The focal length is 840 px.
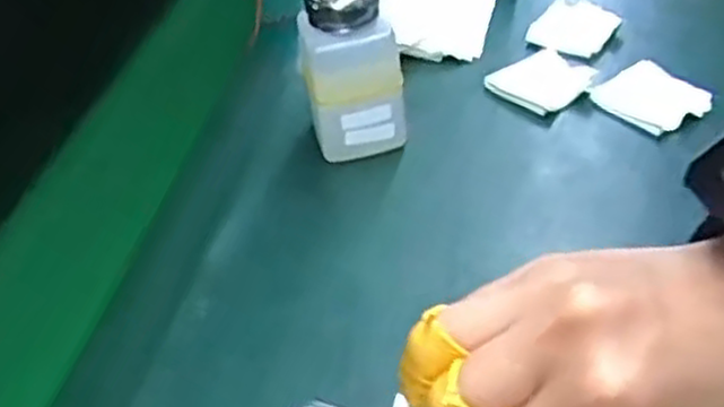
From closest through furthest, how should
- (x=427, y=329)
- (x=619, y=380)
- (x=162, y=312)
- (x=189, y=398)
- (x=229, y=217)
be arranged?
(x=619, y=380)
(x=427, y=329)
(x=189, y=398)
(x=162, y=312)
(x=229, y=217)

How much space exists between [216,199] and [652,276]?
0.291 metres

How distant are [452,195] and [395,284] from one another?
7.0 centimetres

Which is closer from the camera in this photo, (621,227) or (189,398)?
(189,398)

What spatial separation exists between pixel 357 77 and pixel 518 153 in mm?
109

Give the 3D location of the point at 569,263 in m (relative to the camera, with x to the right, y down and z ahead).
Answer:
(0.066, 0.019, 0.267)

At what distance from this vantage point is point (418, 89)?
21.80 inches

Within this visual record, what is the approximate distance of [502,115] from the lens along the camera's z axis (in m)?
0.527

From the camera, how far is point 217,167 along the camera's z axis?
1.710 feet

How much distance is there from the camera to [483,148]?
50.5 centimetres

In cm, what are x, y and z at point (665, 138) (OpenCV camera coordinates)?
(17.4, -3.7, 48.9)

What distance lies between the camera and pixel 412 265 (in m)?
0.459

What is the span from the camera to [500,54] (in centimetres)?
56.5

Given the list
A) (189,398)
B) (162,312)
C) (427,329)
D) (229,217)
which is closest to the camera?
(427,329)

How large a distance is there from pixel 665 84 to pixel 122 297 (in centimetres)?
34.3

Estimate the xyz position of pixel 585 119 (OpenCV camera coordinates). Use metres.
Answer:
(0.134, -0.050, 0.510)

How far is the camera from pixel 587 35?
0.570 meters

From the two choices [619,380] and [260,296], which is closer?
[619,380]

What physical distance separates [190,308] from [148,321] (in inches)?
0.89

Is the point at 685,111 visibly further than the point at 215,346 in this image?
Yes

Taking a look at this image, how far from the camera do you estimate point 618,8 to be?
1.964 feet

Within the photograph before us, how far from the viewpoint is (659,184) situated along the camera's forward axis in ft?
1.519

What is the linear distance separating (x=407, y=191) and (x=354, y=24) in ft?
0.338
